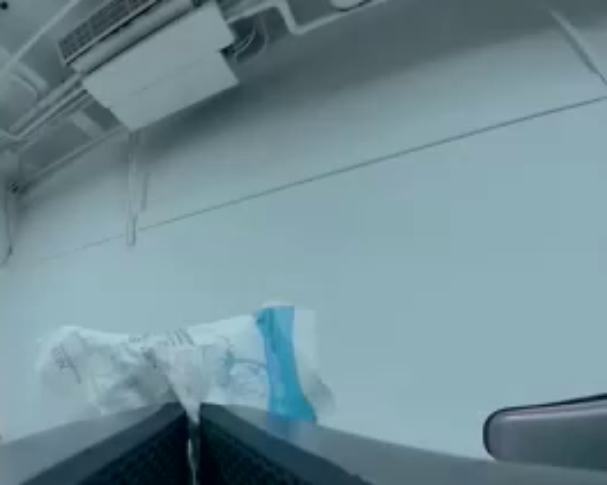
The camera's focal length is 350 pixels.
Which of these two is further from the camera: the point at (14, 286), the point at (444, 233)?
1) the point at (14, 286) 2) the point at (444, 233)
1)
need distance the point at (14, 286) to the point at (297, 88)
1) 668 centimeters 2) 431 centimeters 3) 1036 centimeters 4) 278 centimeters
4)
Camera distance of the point at (297, 88)?
1) 208 centimeters 2) 51 centimeters 3) 103 centimeters
1)
Range to the point at (21, 394)?
1) 62 centimeters 2) 176 centimeters 3) 105 centimeters 4) 37 centimeters
2)
